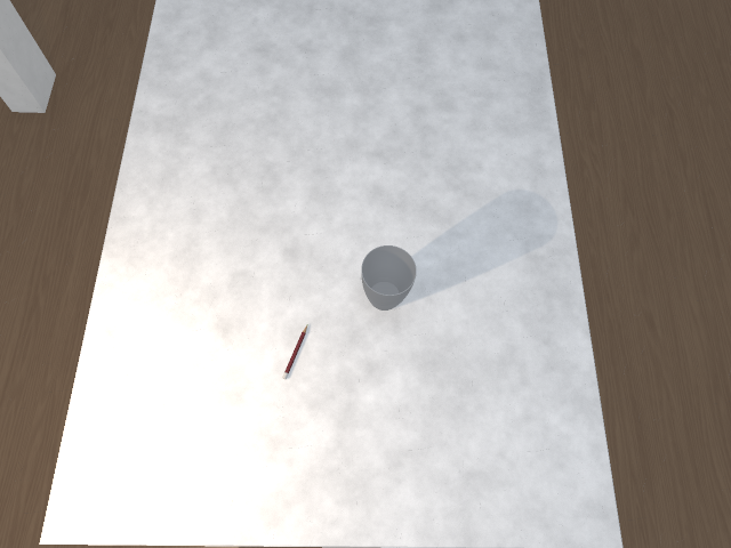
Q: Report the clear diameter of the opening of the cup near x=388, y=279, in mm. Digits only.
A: 87
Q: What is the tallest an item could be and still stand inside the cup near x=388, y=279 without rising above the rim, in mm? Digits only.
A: 111
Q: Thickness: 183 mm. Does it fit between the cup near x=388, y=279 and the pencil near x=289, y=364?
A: No.
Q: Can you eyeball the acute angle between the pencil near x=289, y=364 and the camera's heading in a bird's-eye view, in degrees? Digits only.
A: 16
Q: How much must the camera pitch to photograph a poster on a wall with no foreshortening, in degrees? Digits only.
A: 66
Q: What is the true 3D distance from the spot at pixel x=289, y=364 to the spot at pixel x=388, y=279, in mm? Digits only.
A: 232
